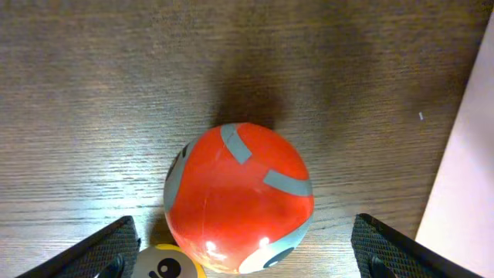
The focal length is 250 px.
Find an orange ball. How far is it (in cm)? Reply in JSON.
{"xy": [239, 197], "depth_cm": 7.8}
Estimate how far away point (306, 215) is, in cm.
8.4
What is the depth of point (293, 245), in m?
0.085
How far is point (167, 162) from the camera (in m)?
0.136
